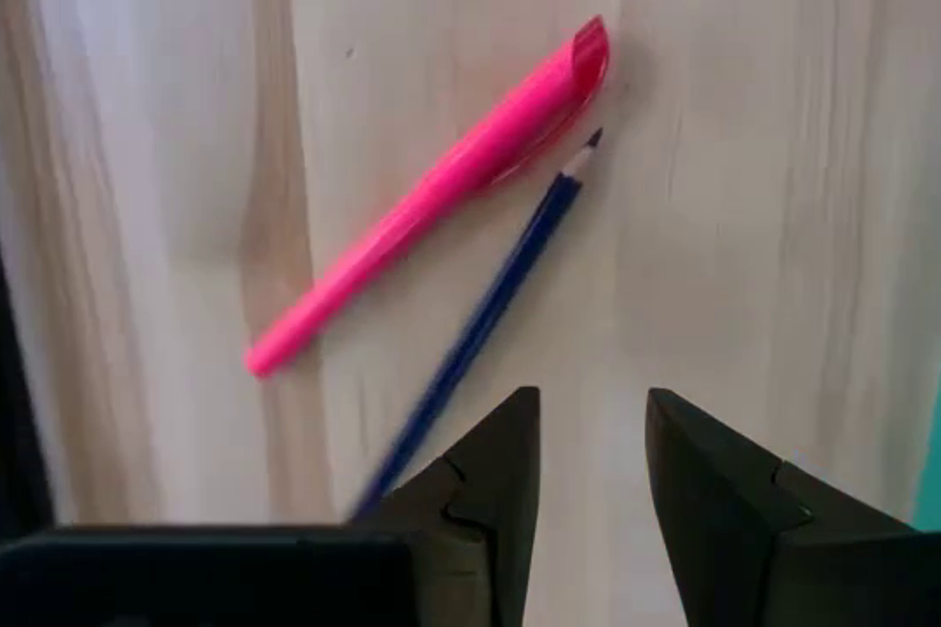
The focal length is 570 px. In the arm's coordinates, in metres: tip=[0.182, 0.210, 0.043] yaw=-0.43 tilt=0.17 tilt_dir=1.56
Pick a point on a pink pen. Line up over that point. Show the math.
Pink pen: pixel (549, 98)
Where the gripper would land: (600, 347)
Offset right in the image ≈ -0.014 m
Offset up in the image ≈ 0.068 m
Image right, in the arm's axes = (cos(yaw), sin(yaw)) = (cos(-0.43), sin(-0.43)) = (0.909, -0.417)
Image up, in the arm's axes = (-sin(yaw), cos(yaw)) = (0.417, 0.909)
Move = offset right × image right + offset up × image up = -0.014 × (0.909, -0.417) + 0.068 × (0.417, 0.909) = (0.016, 0.068) m
New position = tip + move = (0.182, 0.210) + (0.016, 0.068) = (0.198, 0.278) m
Distance to move = √(0.016² + 0.068²) = 0.070 m
Lined up before moving (within 0.02 m)? 0.070 ≥ 0.02, so no
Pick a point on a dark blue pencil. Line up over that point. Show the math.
Dark blue pencil: pixel (565, 188)
Where the gripper would land: (600, 347)
Offset right in the image ≈ -0.010 m
Offset up in the image ≈ 0.045 m
Image right, in the arm's axes = (cos(yaw), sin(yaw)) = (cos(-0.43), sin(-0.43)) = (0.909, -0.417)
Image up, in the arm's axes = (-sin(yaw), cos(yaw)) = (0.417, 0.909)
Move = offset right × image right + offset up × image up = -0.010 × (0.909, -0.417) + 0.045 × (0.417, 0.909) = (0.010, 0.045) m
New position = tip + move = (0.182, 0.210) + (0.010, 0.045) = (0.192, 0.255) m
Distance to move = √(0.010² + 0.045²) = 0.046 m
Lined up before moving (within 0.02 m)? 0.046 ≥ 0.02, so no
